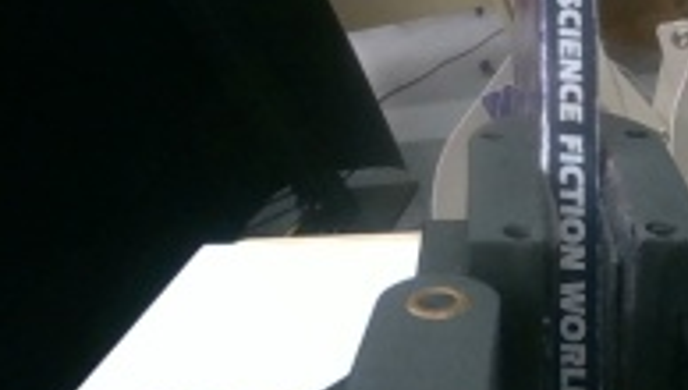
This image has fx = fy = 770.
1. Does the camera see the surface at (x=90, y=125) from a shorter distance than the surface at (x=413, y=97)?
Yes.
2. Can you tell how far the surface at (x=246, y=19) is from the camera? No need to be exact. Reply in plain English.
From where the picture was taken, the surface at (x=246, y=19) is about 5 feet away.
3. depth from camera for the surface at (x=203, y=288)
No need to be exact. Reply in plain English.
The camera is separated from the surface at (x=203, y=288) by 2 feet.
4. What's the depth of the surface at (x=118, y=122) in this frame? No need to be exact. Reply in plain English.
From the lens, the surface at (x=118, y=122) is about 5 feet away.
